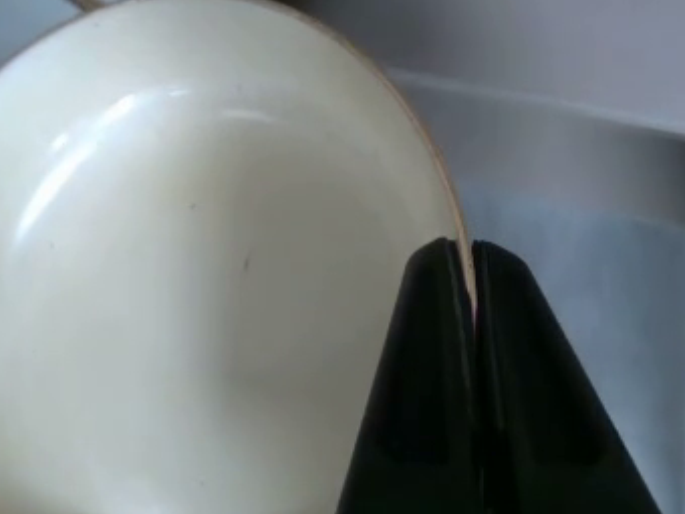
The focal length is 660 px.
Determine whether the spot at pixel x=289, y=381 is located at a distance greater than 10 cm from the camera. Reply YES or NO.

YES

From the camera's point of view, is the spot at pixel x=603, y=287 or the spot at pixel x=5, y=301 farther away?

The farther one is the spot at pixel x=603, y=287.

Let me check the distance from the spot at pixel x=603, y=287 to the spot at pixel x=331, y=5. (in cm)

50.3 cm

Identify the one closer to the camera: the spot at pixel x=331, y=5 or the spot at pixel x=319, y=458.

The spot at pixel x=319, y=458 is nearer.

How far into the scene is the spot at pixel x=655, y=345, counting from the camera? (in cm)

The camera is 77.4 cm from the spot at pixel x=655, y=345.

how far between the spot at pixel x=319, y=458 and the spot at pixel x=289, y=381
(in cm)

I'd say 2.0 cm.

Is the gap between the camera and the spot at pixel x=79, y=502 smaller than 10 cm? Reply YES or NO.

NO

